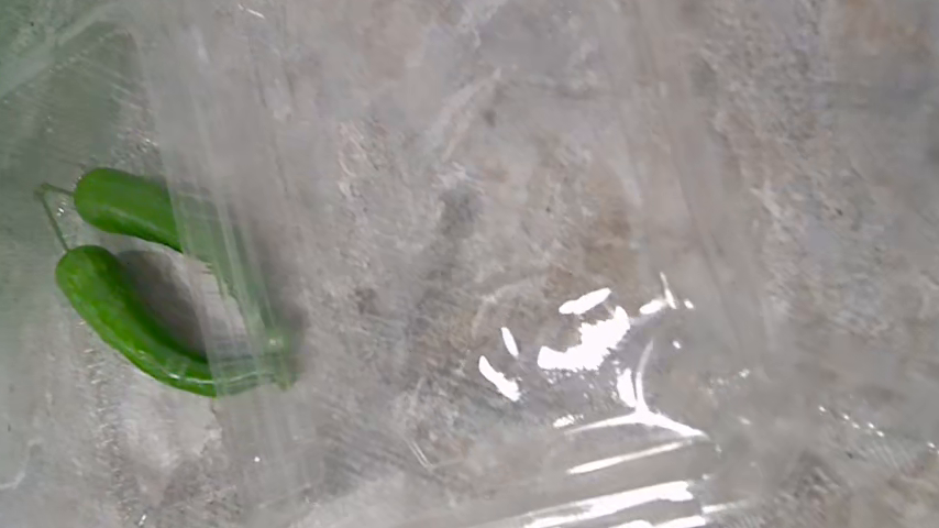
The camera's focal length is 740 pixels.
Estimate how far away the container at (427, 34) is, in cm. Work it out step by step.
Physical span ≈ 15.9 cm
Edge pixels: (243, 189), (689, 83)
Apparent span = √((689 - 243)² + (189 - 83)²) = 458 px
Depth = focal length × physical span / apparent span = 740 × 15.9 / 458 = 25.7 cm
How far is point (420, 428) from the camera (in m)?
0.245
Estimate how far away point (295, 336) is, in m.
0.264
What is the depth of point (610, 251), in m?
0.222
